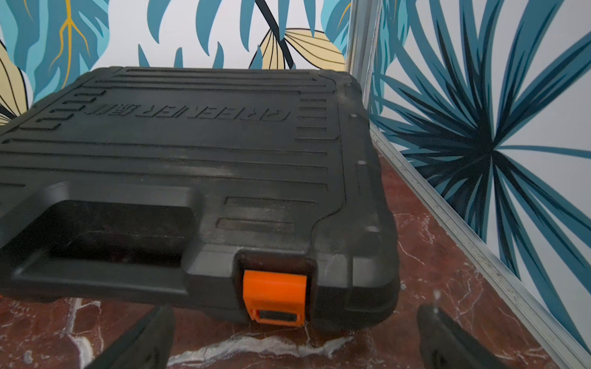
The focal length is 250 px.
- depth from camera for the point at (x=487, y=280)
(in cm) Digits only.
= 21.6
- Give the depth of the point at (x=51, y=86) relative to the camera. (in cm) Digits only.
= 36.2
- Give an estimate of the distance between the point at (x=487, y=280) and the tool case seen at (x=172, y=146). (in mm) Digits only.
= 284
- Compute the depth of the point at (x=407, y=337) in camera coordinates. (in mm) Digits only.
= 187
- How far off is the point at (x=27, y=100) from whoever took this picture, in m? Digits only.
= 0.364
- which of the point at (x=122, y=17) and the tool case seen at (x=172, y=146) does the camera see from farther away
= point at (x=122, y=17)
